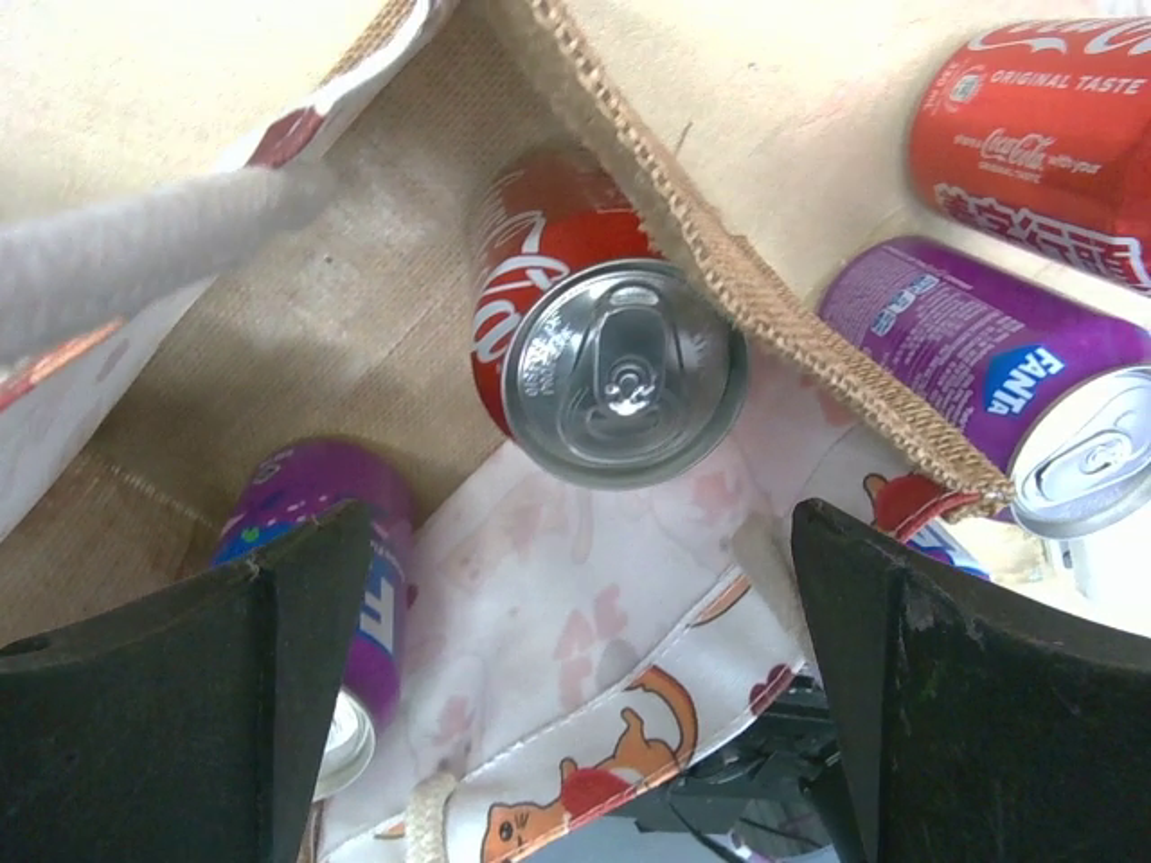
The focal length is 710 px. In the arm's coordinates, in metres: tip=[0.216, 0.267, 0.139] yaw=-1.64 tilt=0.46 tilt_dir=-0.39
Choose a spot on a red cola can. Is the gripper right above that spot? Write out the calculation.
Red cola can: at (605, 364)
Where the gripper would land: (574, 488)
Offset right in the image ≈ 0.007 m
Offset up in the image ≈ 0.030 m
Image right, in the arm's axes = (cos(yaw), sin(yaw)) = (cos(-1.64), sin(-1.64)) = (-0.069, -0.998)
Image up, in the arm's axes = (-sin(yaw), cos(yaw)) = (0.998, -0.069)
Move = offset right × image right + offset up × image up = 0.007 × (-0.069, -0.998) + 0.030 × (0.998, -0.069) = (0.029, -0.009) m
New position = tip + move = (0.216, 0.267) + (0.029, -0.009) = (0.245, 0.258) m
Distance to move = √(0.029² + (-0.009)²) = 0.030 m
Lined up (within 0.02 m)? 0.030 ≥ 0.02, so no
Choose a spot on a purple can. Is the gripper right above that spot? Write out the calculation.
Purple can: at (1040, 376)
Where the gripper would land: (574, 488)
Offset right in the image ≈ 0.122 m
Offset up in the image ≈ 0.015 m
Image right, in the arm's axes = (cos(yaw), sin(yaw)) = (cos(-1.64), sin(-1.64)) = (-0.069, -0.998)
Image up, in the arm's axes = (-sin(yaw), cos(yaw)) = (0.998, -0.069)
Move = offset right × image right + offset up × image up = 0.122 × (-0.069, -0.998) + 0.015 × (0.998, -0.069) = (0.007, -0.123) m
New position = tip + move = (0.216, 0.267) + (0.007, -0.123) = (0.223, 0.144) m
Distance to move = √(0.007² + (-0.123)²) = 0.123 m
Lined up (within 0.02 m)? 0.123 ≥ 0.02, so no
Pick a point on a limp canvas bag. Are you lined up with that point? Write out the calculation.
Limp canvas bag: at (578, 615)
Where the gripper would land: (574, 488)
Offset right in the image ≈ 0.004 m
Offset up in the image ≈ -0.061 m
Image right, in the arm's axes = (cos(yaw), sin(yaw)) = (cos(-1.64), sin(-1.64)) = (-0.069, -0.998)
Image up, in the arm's axes = (-sin(yaw), cos(yaw)) = (0.998, -0.069)
Move = offset right × image right + offset up × image up = 0.004 × (-0.069, -0.998) + (-0.061) × (0.998, -0.069) = (-0.061, 0.000) m
New position = tip + move = (0.216, 0.267) + (-0.061, 0.000) = (0.155, 0.267) m
Distance to move = √((-0.061)² + 0.000²) = 0.061 m
Lined up (within 0.02 m)? 0.061 ≥ 0.02, so no
